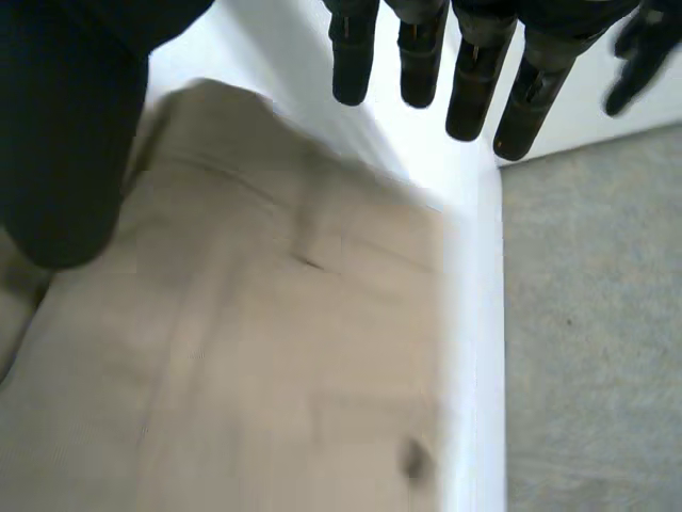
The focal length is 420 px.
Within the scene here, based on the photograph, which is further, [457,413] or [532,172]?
[532,172]

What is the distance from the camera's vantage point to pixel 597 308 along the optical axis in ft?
2.09

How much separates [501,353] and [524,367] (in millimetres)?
39

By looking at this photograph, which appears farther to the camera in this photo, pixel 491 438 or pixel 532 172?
pixel 532 172

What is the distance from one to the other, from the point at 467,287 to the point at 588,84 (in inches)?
16.69

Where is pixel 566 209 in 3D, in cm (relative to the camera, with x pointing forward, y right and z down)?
(75.6, 41.5, -7.8)

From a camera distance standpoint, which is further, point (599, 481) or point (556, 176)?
point (556, 176)

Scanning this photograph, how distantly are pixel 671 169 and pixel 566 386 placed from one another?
0.41m

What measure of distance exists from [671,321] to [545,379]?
7.31 inches

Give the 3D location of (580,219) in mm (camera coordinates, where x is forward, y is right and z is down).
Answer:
(732, 426, -58)

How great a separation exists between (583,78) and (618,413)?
1.720ft

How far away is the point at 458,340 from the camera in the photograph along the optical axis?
0.54 meters

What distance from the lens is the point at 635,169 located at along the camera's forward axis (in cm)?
72.5

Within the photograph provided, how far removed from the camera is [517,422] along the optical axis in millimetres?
615

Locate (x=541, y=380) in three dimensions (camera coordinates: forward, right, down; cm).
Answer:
(62.9, 30.8, 19.2)

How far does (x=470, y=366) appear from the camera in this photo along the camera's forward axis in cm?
56.3

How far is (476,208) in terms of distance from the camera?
69.0 centimetres

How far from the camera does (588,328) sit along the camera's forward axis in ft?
2.07

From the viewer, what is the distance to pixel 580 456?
553 millimetres

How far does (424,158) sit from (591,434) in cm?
43.2

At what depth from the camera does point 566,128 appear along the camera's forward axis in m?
0.78
